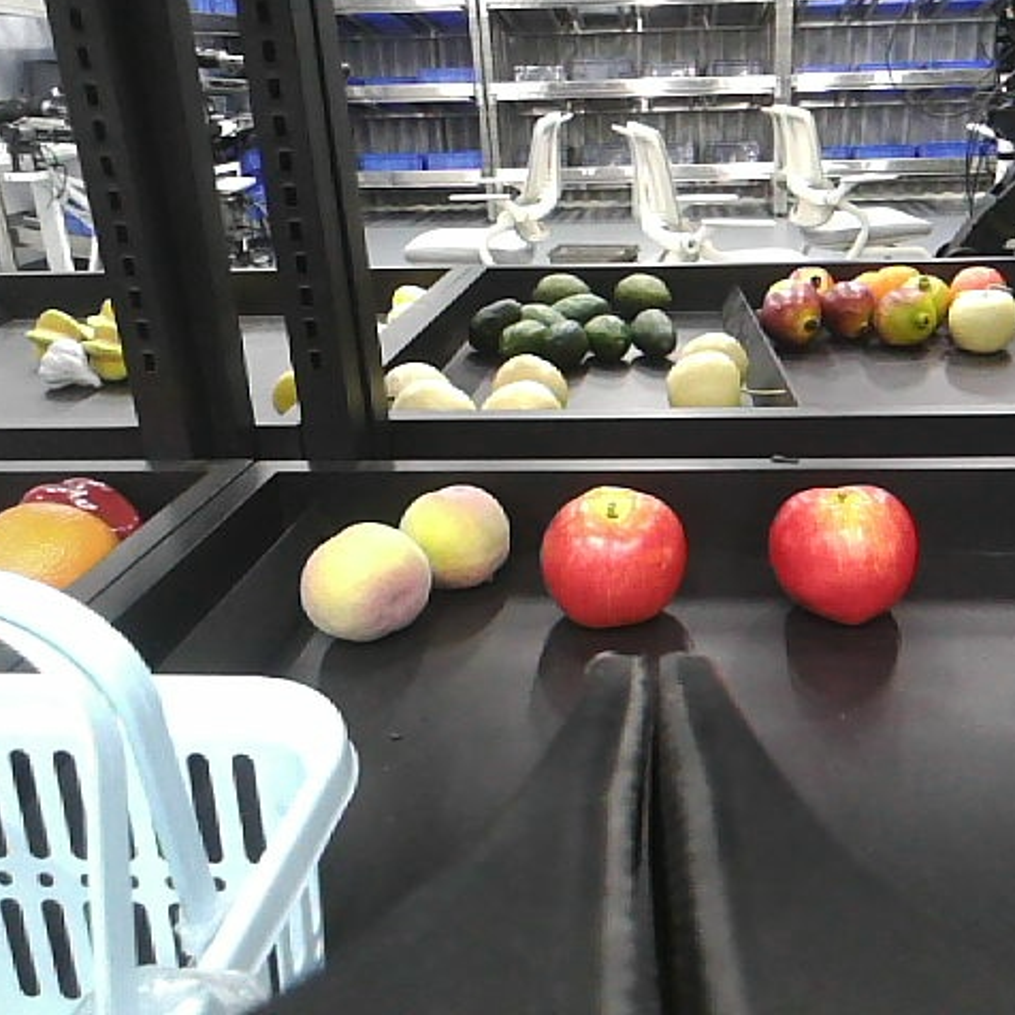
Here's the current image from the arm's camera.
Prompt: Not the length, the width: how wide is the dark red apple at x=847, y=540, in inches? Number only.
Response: 3.8

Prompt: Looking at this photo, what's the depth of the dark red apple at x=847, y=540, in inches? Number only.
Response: 26.5

